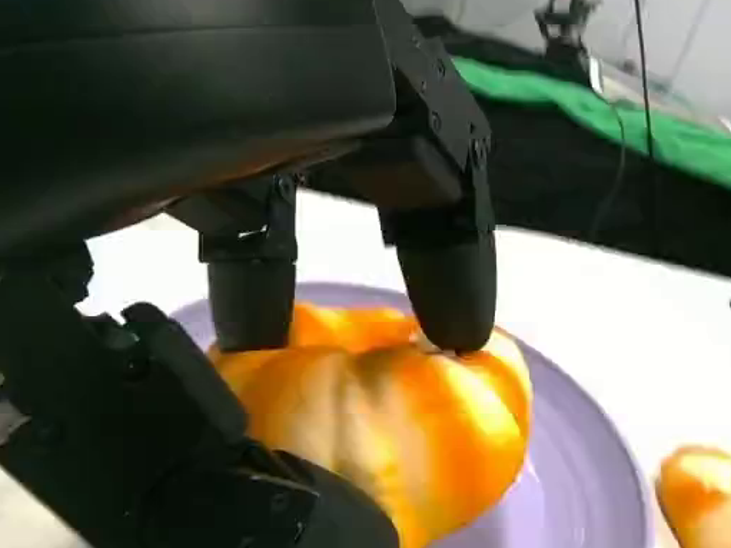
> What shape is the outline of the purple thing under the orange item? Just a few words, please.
Round, like a circle
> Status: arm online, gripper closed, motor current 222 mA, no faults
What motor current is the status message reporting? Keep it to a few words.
222 mA
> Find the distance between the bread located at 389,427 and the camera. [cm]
13.1 cm
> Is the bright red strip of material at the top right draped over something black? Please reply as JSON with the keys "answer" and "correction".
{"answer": "There is a strip lying along something black, but it isn't red.", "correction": "The strip is green."}
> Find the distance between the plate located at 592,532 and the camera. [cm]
19.3 cm
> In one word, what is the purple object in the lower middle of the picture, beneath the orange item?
Plate
